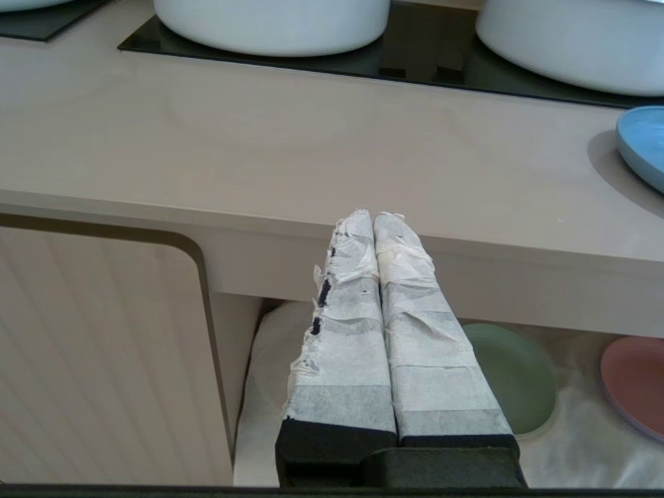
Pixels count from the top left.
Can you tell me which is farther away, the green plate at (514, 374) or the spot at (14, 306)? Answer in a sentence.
Of the two, the green plate at (514, 374) and the spot at (14, 306), the farther is the green plate at (514, 374).
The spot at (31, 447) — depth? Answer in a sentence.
Seen from the camera, the spot at (31, 447) lies at a depth of 619 millimeters.
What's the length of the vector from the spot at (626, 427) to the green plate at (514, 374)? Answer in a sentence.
From the spot at (626, 427) to the green plate at (514, 374) it is 174 millimeters.
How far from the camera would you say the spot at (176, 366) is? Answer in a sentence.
The camera is separated from the spot at (176, 366) by 455 millimeters.
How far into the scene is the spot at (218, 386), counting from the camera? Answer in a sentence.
The spot at (218, 386) sits 477 millimeters from the camera.
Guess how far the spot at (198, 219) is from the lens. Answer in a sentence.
The camera sees the spot at (198, 219) at a depth of 329 millimeters.
